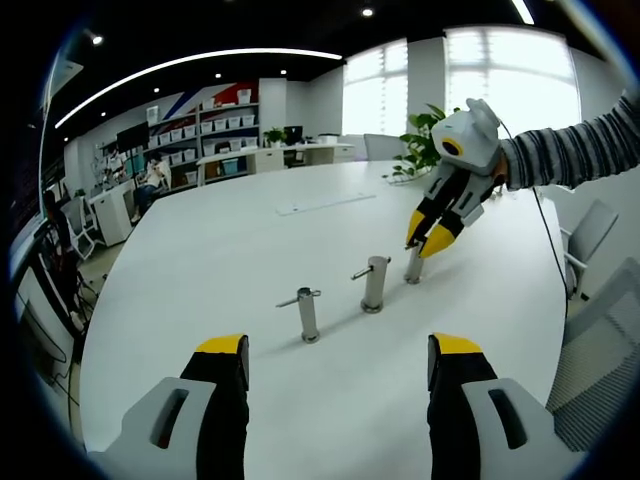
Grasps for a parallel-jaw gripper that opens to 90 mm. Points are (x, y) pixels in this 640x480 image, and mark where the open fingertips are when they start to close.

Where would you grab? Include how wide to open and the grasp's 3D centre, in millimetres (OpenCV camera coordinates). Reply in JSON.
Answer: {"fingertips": [[270, 340], [327, 296]], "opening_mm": 74, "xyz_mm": [-29, 65, 184]}

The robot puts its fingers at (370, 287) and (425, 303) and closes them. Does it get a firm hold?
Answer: No

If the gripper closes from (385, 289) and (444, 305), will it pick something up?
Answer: No

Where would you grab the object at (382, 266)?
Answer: [[346, 275], [401, 295]]

